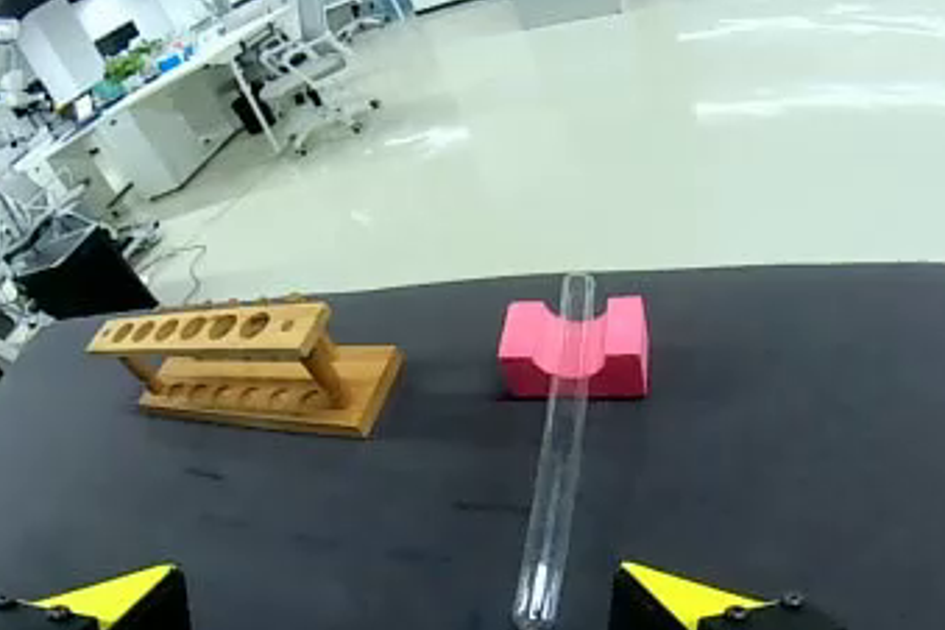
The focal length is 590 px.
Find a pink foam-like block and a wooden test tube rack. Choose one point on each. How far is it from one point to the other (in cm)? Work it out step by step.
Pink foam-like block: at (614, 372), depth ≈ 30.2 cm
Wooden test tube rack: at (249, 388), depth ≈ 42.9 cm
Offset across the image ≈ 23.0 cm
Depth offset = 42.9 − 30.2 = 12.7 cm
Distance = √(offset across the image² + depth offset²) = √(23.0² + 12.7²) = 26.3 cm
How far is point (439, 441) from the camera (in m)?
0.34
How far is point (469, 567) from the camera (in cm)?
28.0
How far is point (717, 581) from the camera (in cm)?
22.6
